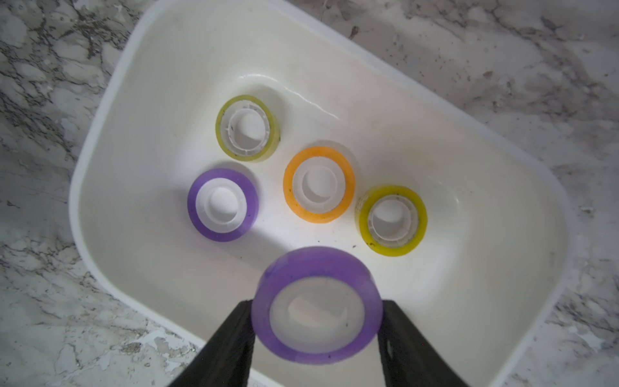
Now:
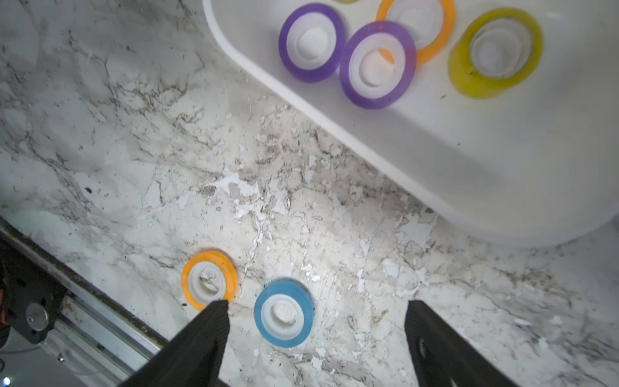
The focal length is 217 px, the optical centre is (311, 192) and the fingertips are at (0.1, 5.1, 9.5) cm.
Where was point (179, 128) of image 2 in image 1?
[89, 287]
